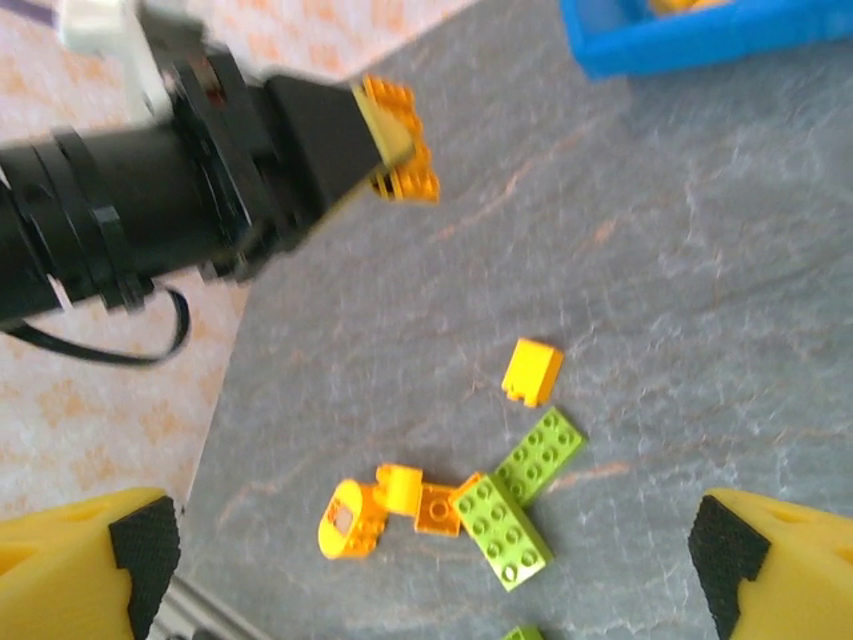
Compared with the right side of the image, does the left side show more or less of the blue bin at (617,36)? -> less
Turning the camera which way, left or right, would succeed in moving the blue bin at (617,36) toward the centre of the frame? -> right
